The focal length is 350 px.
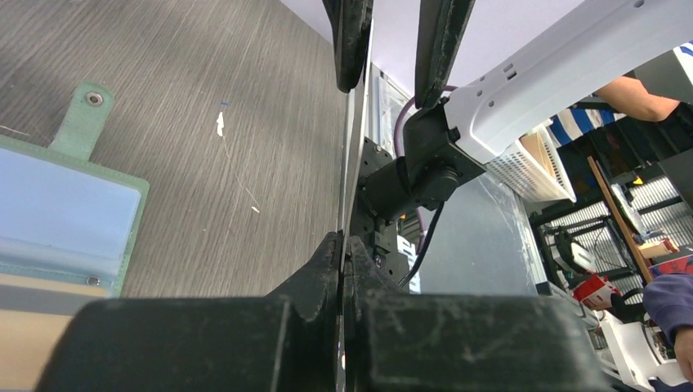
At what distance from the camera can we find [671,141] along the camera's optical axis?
2.876 meters

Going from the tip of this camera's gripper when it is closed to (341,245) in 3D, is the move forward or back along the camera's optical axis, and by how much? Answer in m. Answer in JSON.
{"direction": "back", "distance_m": 0.023}

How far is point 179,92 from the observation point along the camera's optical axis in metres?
0.319

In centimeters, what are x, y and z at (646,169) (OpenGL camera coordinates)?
(248.7, 24.1, -289.7)

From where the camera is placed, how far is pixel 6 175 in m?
0.203

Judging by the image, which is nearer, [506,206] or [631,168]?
[506,206]

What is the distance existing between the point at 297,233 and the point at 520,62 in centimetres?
24.4

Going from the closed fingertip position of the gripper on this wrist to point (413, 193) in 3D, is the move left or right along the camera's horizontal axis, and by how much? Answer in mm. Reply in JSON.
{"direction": "right", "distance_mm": 71}

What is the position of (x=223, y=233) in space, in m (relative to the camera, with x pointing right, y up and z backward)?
(-0.100, -0.028, -0.288)

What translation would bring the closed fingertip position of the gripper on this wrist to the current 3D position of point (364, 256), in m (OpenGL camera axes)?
(0.008, -0.001, 0.037)

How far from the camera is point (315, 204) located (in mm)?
378

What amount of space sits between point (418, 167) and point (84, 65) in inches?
11.43

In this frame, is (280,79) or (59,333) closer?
(59,333)

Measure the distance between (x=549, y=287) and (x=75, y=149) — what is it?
0.757 m

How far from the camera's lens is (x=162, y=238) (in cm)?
25.3

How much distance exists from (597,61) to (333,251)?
0.259 meters

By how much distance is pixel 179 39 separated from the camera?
346 mm

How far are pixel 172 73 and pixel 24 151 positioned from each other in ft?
0.466

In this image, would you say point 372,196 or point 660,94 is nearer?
point 372,196

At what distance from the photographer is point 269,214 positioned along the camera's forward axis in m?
0.329

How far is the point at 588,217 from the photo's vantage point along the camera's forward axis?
10.209 feet

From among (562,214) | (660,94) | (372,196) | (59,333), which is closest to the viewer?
(59,333)

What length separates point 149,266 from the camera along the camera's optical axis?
0.783 feet

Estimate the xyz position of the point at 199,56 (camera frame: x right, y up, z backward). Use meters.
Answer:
(-0.148, 0.143, -0.355)

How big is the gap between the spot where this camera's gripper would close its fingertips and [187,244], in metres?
0.164

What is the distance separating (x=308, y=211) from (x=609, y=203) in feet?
9.517

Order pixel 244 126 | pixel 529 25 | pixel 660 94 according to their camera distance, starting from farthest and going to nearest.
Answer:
1. pixel 660 94
2. pixel 529 25
3. pixel 244 126
